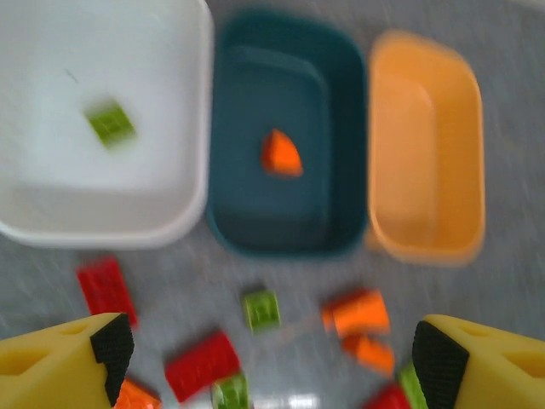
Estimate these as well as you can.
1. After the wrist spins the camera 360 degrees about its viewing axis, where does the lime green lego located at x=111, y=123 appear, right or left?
left
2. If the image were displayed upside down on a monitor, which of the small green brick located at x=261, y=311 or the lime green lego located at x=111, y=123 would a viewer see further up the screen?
the small green brick
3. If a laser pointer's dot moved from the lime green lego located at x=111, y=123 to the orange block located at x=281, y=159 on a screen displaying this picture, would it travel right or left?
right
